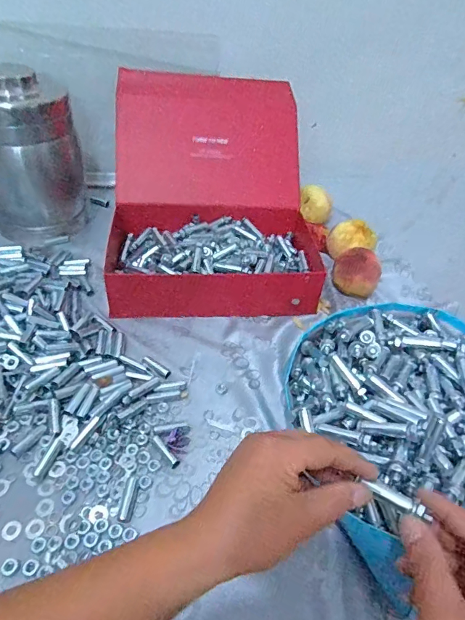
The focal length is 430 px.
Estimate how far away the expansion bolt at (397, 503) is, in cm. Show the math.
Edge pixels: (363, 482), (432, 519)
Real size ≈ 5.6 cm
Size in pixels = √((432 − 363)² + (519 − 482)²) = 78 px
Depth = focal length × real size / size in pixels = 430 × 5.6 / 78 = 30.9 cm
